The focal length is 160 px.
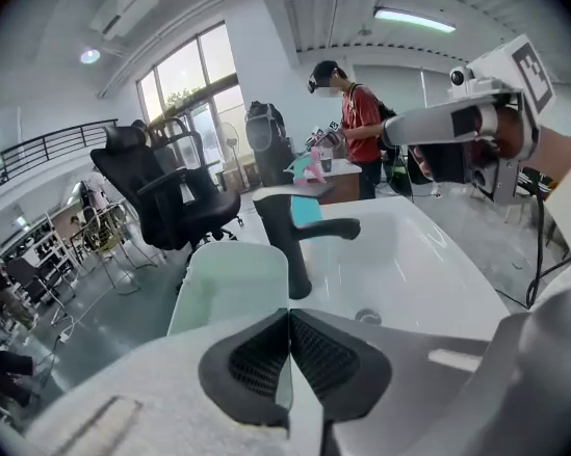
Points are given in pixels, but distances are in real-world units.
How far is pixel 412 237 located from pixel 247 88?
3.94 metres

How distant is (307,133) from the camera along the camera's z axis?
3005 mm

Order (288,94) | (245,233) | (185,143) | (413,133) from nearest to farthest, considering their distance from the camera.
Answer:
1. (413,133)
2. (245,233)
3. (288,94)
4. (185,143)

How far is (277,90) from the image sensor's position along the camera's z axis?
2.63m

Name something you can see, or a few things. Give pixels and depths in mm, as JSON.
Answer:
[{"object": "cup", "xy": [327, 165], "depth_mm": 1024}]

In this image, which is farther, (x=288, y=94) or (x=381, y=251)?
(x=288, y=94)

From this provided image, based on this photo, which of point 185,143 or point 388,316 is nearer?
point 388,316

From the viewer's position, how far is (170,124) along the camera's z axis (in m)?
0.88

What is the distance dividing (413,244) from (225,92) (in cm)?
438.4

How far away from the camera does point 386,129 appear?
0.11 metres

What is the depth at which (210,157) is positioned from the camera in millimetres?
3642

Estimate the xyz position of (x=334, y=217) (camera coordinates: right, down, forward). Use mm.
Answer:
(148, -32, 462)

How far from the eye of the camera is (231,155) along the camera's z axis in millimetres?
3497

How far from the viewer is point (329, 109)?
2.71 metres

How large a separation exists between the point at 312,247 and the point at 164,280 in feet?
4.76

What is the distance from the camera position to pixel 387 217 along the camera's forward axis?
15.88 inches

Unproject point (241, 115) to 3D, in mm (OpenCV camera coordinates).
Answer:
(-989, -2576, 3096)

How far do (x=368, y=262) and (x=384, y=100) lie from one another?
10.706ft
